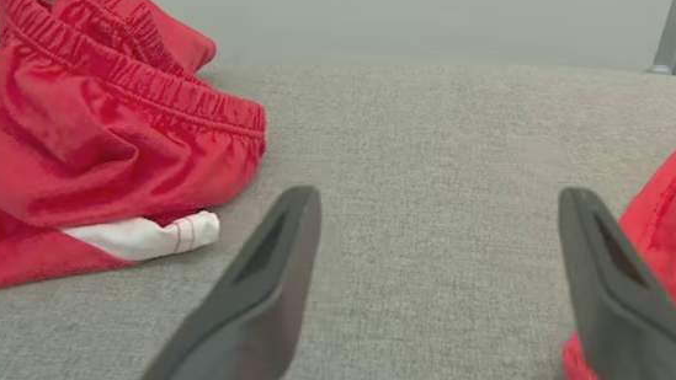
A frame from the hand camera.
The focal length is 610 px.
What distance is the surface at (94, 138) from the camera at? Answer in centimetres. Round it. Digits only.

25

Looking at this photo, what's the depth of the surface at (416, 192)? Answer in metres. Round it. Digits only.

0.29

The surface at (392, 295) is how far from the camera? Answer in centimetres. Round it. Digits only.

24

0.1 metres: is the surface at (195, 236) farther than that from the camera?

yes

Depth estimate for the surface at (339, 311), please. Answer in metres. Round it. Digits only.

0.24

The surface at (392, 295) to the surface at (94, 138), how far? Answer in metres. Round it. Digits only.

0.13

